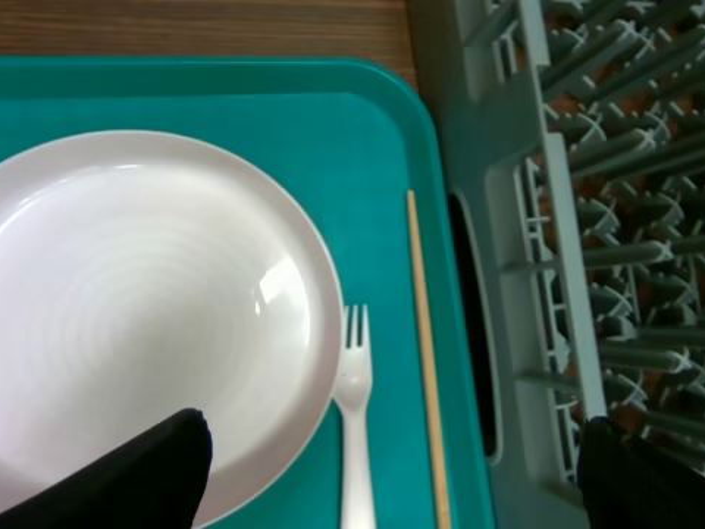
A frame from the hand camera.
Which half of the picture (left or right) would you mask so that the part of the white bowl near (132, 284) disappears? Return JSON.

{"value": "left"}

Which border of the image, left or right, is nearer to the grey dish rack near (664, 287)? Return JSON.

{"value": "right"}

